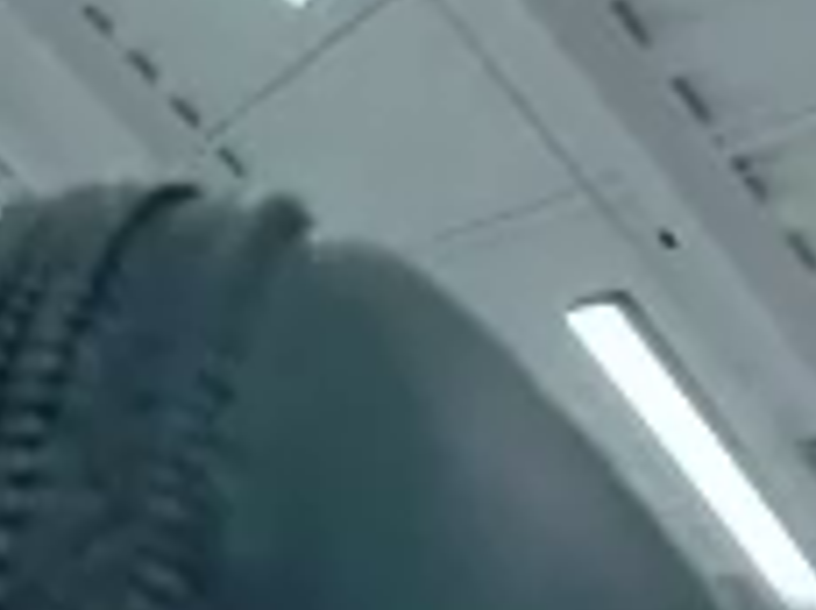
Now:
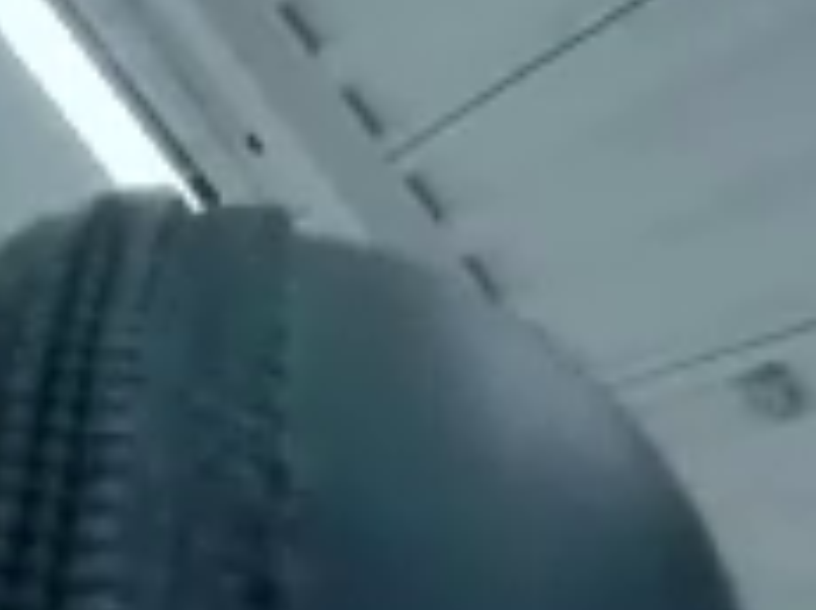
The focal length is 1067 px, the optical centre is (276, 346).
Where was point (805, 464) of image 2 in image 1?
out of view
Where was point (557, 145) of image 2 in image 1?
out of view
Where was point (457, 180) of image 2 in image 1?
out of view
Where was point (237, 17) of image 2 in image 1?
out of view
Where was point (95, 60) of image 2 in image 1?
out of view
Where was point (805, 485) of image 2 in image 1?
out of view
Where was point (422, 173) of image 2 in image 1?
out of view
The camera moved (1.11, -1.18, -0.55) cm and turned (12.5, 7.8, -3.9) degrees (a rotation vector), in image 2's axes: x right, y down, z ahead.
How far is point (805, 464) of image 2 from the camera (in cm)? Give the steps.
Same point in image 1: out of view, so can't triangulate
Estimated depth ≈ 222.8 cm
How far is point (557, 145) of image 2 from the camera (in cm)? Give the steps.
Same point in image 1: out of view, so can't triangulate
Estimated depth ≈ 215.8 cm
